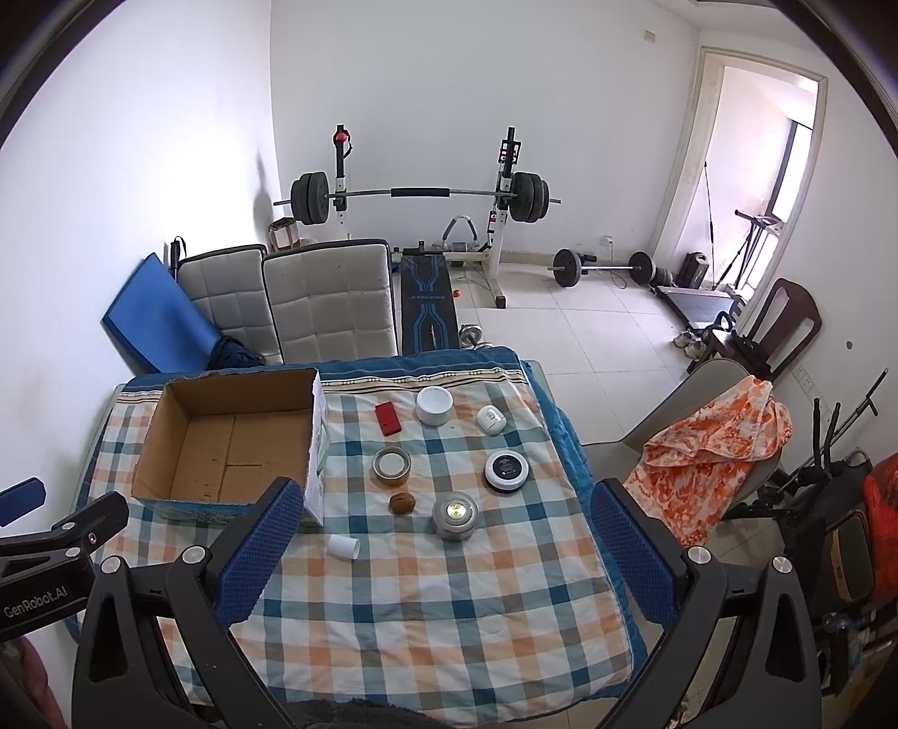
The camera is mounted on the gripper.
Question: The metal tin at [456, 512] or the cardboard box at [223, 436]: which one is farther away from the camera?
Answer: Of the pair the metal tin at [456, 512] and the cardboard box at [223, 436], the one farther out is the cardboard box.

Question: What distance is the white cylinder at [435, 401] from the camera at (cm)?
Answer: The white cylinder at [435, 401] sits 64.4 cm from the camera.

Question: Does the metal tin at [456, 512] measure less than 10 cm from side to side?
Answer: Yes.

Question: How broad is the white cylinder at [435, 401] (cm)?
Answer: The breadth of the white cylinder at [435, 401] is about 6.6 cm.

